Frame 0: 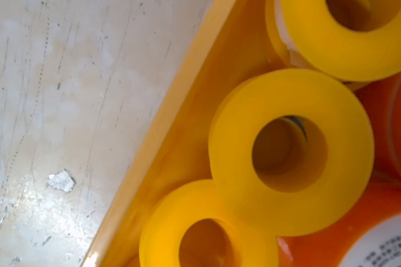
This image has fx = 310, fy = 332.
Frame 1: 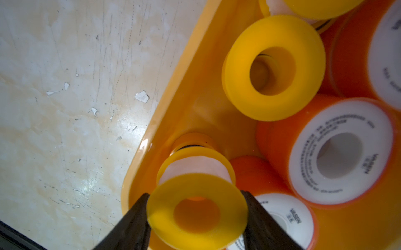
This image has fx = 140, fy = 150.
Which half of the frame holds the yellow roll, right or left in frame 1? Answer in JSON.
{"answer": "right"}
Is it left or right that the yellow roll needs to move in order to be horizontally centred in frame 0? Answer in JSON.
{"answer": "left"}
